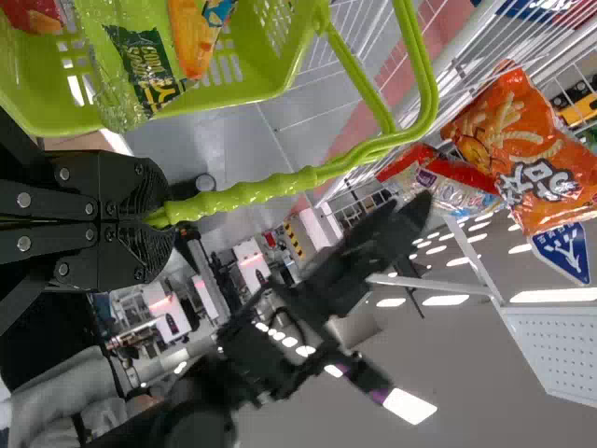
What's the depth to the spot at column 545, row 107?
47.4 cm.

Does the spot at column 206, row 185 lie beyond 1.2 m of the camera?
Yep.

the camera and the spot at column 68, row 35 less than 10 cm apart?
Nope.

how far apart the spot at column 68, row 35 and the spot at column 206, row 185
241.3 cm.

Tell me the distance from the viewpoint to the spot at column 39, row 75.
29.6 cm.

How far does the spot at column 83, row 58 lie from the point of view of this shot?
30.8 cm.

